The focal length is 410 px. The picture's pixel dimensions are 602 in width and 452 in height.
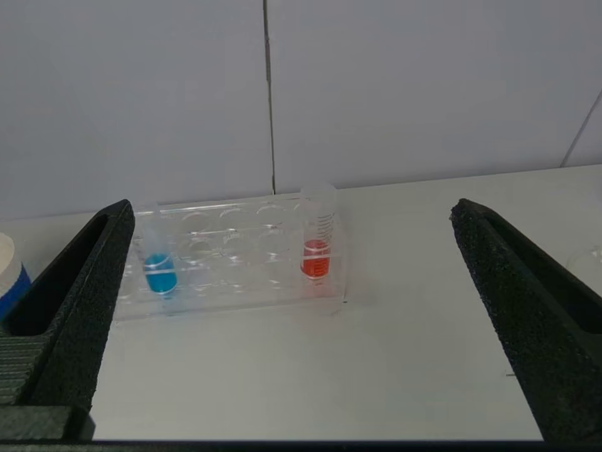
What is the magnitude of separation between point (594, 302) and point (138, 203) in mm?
512

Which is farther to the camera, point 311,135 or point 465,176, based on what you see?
point 465,176

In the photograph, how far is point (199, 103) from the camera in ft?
1.420

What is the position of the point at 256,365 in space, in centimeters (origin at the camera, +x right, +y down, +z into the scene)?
(-4.2, 12.6, 36.6)

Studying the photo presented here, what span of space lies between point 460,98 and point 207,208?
13.02 inches

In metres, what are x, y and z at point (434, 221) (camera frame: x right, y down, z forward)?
(0.162, -0.005, 0.516)

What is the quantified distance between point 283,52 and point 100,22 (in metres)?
0.179

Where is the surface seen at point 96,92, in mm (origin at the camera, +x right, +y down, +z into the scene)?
(-217, -141, 406)

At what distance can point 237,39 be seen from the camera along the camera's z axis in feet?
1.292

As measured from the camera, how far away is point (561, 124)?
0.541m

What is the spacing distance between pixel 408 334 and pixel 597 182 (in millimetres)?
370

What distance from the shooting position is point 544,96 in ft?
1.666

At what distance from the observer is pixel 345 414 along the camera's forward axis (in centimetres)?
33.7

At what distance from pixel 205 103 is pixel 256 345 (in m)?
0.261

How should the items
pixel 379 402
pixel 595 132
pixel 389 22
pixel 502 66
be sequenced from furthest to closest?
pixel 595 132
pixel 502 66
pixel 389 22
pixel 379 402

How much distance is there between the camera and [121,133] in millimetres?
443

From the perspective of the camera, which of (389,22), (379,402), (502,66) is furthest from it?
(502,66)

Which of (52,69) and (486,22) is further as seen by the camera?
(486,22)

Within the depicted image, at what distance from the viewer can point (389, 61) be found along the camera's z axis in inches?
17.42

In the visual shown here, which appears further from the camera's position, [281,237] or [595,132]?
[595,132]

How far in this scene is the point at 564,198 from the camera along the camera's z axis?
1.796 feet

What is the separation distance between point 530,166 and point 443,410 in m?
0.395

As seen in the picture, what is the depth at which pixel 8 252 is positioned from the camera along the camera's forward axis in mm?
352
